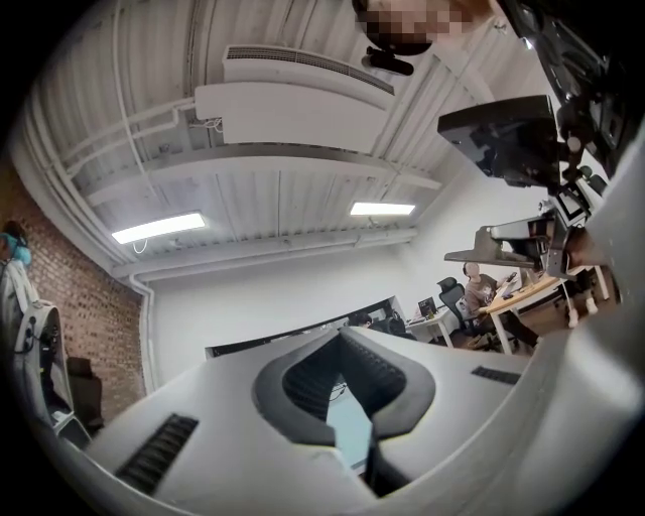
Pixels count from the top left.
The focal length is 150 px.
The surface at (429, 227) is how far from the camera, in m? Close to 2.585 m.
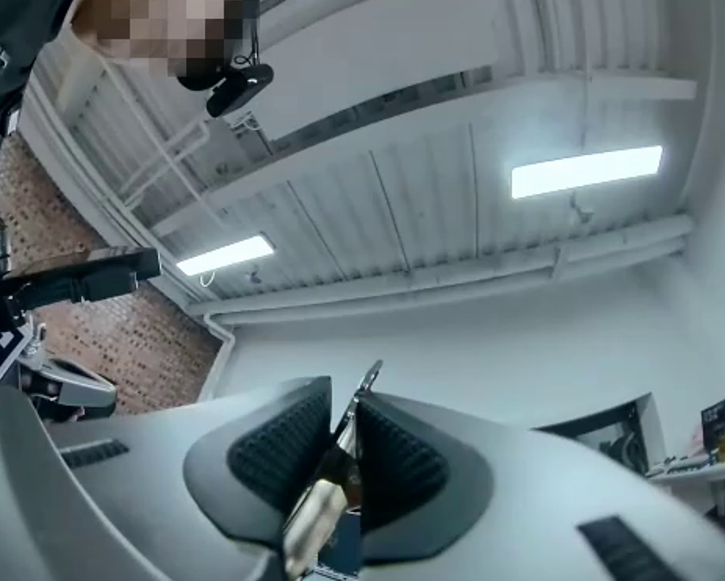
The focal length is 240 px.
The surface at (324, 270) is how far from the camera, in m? Close to 2.465 m.
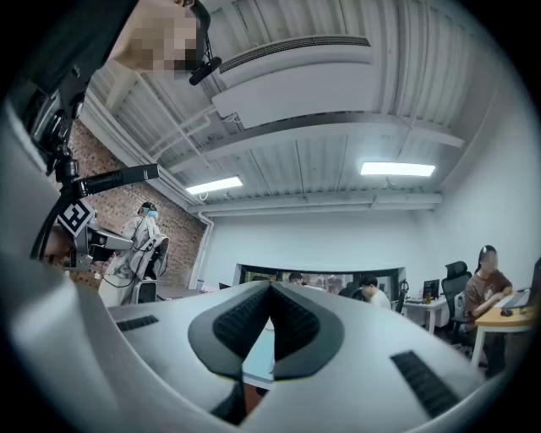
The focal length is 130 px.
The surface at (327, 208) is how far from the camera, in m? Close to 2.069 m.
